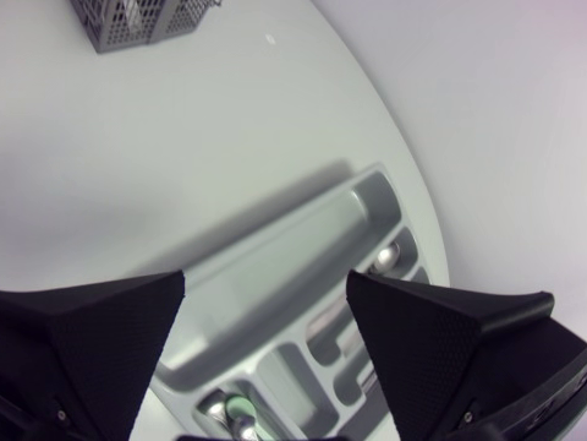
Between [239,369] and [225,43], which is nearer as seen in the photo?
[239,369]

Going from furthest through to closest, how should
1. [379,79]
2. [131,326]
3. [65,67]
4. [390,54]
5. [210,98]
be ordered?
[379,79] → [390,54] → [210,98] → [65,67] → [131,326]

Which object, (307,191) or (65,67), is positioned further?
(307,191)

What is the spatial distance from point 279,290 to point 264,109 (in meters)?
0.221

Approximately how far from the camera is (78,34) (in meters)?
0.191

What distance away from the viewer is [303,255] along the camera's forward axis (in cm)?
30.9

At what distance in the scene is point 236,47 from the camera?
33.6 cm

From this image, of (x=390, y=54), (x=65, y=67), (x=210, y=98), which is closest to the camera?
(x=65, y=67)

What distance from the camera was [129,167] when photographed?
213 millimetres

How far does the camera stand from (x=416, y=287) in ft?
0.235

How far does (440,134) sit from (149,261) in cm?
59.7

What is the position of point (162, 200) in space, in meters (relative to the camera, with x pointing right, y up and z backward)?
(-0.116, 0.017, -0.227)

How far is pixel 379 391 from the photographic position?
12.27 inches

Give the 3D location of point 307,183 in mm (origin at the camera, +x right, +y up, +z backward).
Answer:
(18, 46, -344)

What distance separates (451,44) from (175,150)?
56.2cm

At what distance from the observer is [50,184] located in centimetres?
16.3

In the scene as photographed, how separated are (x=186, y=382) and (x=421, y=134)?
62.6 centimetres

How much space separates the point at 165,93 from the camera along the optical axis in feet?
0.825

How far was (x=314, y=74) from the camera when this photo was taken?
1.417 ft

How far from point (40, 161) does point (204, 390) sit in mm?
231

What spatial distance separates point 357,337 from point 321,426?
0.127 m

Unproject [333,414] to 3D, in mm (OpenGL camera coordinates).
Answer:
(46, -201, -236)
